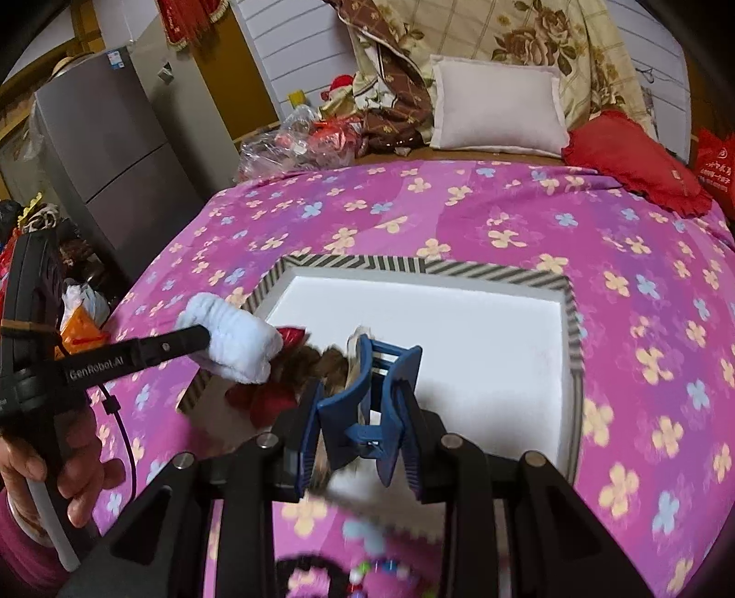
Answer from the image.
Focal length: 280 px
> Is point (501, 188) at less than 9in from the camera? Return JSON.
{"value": false}
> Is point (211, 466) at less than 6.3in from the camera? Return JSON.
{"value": true}
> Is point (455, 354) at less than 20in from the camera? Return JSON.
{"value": true}
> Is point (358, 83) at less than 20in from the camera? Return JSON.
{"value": false}
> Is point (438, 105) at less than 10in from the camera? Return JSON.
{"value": false}
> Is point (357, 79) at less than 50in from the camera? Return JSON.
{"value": true}
